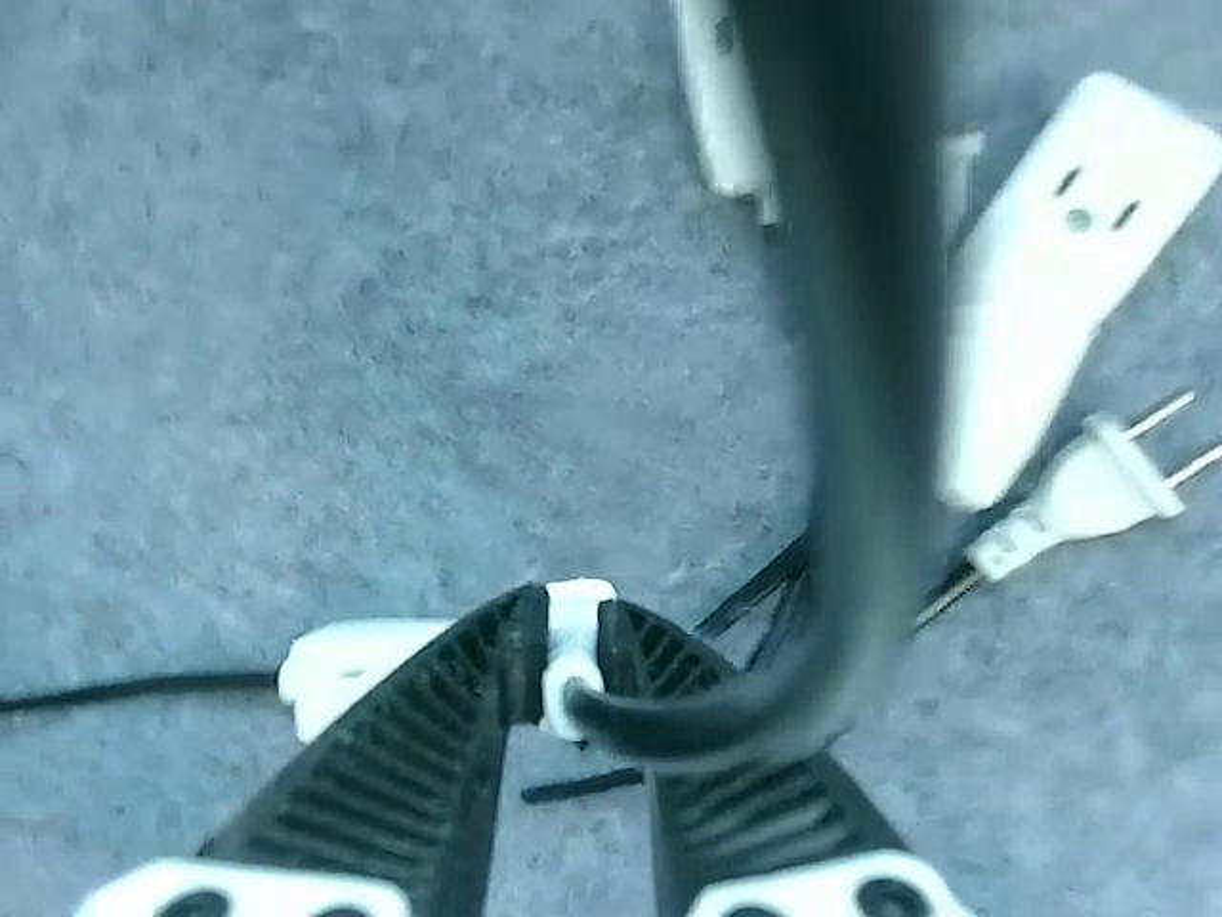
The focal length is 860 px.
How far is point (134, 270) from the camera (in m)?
0.228
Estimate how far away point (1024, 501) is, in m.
0.183
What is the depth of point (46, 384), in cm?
23.9
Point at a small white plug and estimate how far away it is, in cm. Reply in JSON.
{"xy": [1100, 488], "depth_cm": 17.1}
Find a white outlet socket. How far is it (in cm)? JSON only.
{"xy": [1117, 170], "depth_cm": 15.6}
